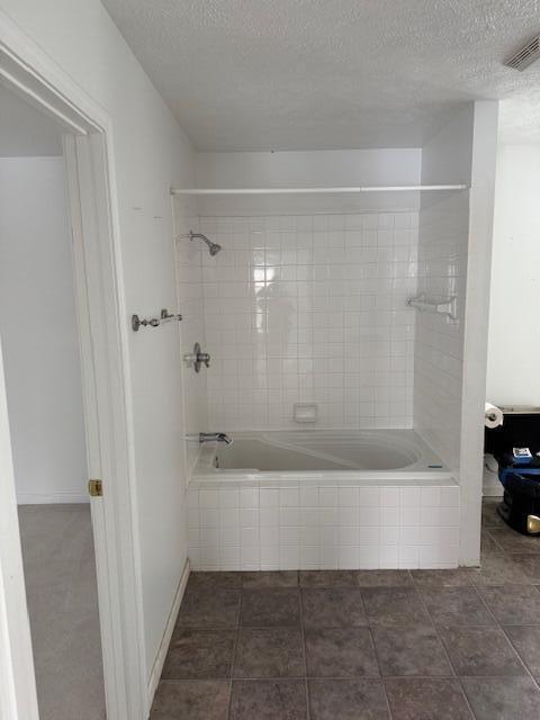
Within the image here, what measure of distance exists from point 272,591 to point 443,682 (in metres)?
0.90

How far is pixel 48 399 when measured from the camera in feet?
11.2

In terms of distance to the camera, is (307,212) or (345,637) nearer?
(345,637)

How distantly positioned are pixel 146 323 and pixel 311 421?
1.97 meters

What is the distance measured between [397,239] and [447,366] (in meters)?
1.05

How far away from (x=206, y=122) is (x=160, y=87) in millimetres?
526

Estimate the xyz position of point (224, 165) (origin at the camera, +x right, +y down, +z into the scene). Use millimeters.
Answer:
(-303, -1289, 3262)

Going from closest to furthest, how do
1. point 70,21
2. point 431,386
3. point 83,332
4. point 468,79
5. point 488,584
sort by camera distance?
point 70,21, point 83,332, point 468,79, point 488,584, point 431,386

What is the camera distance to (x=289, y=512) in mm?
2656

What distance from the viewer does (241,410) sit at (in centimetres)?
354

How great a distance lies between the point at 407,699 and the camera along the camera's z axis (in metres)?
1.85

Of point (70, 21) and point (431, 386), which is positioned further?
point (431, 386)

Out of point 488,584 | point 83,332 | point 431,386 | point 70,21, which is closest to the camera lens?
point 70,21

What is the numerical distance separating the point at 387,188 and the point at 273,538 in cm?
193

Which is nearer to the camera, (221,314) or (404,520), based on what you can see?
(404,520)

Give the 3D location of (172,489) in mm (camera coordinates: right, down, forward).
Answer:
(-465, 621, 2346)

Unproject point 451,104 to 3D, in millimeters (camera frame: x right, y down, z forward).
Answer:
(899, -1267, 2430)

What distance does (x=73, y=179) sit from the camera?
150 cm

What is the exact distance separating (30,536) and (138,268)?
86.0 inches

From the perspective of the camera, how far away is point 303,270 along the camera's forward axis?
11.2 feet

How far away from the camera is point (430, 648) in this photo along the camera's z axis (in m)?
2.11

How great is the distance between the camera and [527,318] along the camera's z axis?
3.38 m

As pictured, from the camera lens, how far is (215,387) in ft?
11.5
